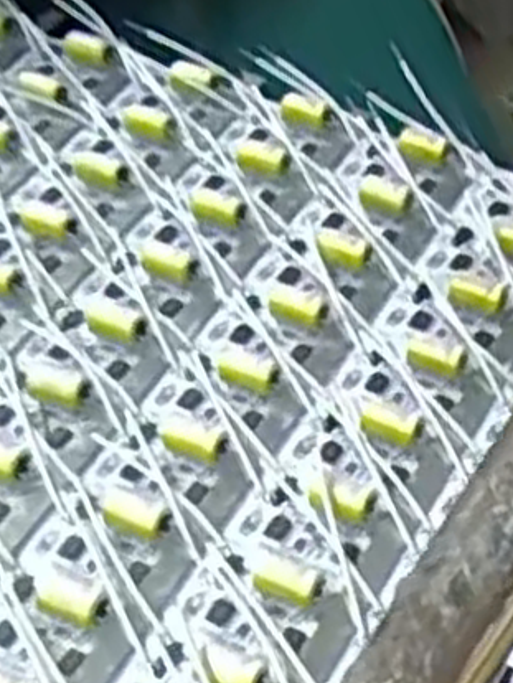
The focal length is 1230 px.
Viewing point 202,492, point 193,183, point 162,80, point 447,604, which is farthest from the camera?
point 162,80

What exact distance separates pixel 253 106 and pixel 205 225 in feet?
0.168

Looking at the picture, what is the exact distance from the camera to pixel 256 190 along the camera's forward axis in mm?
324

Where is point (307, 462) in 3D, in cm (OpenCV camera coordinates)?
(1.1, 2.6, 26.0)

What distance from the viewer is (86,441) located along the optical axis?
10.54 inches

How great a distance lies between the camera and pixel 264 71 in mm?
357

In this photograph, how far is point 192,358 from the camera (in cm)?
28.2

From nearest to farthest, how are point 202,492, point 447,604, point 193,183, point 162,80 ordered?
1. point 447,604
2. point 202,492
3. point 193,183
4. point 162,80

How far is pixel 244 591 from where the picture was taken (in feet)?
0.777

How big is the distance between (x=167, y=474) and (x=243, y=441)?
18 mm

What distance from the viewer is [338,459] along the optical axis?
0.853 feet

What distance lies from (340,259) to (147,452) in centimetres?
7.0

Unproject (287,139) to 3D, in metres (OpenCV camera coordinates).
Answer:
(0.009, -0.053, 0.339)

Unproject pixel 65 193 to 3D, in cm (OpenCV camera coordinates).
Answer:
(-4.9, -3.7, 32.9)

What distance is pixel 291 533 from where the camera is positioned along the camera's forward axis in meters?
0.247

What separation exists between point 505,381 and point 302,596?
2.90 inches

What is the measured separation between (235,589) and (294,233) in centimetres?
10.6

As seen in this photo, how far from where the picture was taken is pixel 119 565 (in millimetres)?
246

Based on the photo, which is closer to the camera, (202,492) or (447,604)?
(447,604)

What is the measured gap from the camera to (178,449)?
26.3 cm

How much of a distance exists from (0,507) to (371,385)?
8.4 centimetres

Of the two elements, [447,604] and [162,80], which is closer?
[447,604]
